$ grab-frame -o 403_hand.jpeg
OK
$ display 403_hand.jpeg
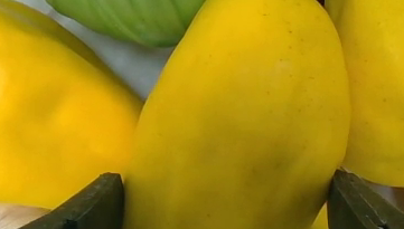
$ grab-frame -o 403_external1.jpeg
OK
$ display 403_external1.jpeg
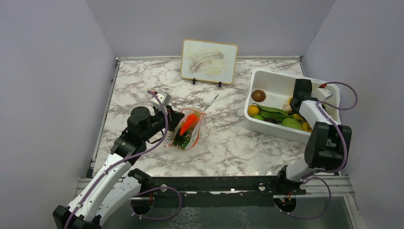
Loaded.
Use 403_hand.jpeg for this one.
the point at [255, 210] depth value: 5 in.
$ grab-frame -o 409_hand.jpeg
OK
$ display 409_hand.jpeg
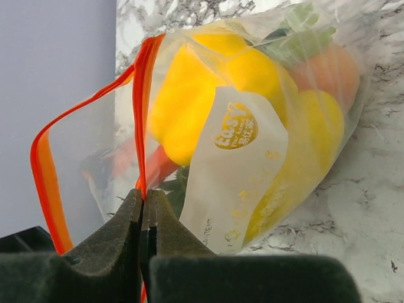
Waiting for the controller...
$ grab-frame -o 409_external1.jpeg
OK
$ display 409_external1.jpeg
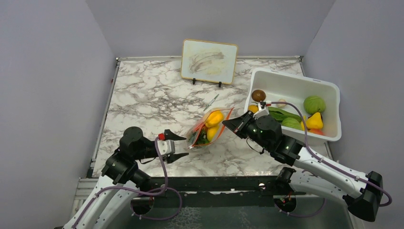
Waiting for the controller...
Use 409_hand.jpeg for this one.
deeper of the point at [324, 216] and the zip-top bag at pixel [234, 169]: The point at [324, 216].
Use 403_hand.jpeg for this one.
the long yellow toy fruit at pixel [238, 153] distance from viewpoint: 5 in.
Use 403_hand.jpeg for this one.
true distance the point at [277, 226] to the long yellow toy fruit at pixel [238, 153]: 1 in.
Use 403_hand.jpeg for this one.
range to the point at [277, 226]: 5 in.
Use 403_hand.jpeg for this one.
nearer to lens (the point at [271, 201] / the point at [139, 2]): The point at [271, 201].
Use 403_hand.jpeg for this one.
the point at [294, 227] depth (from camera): 5 in.
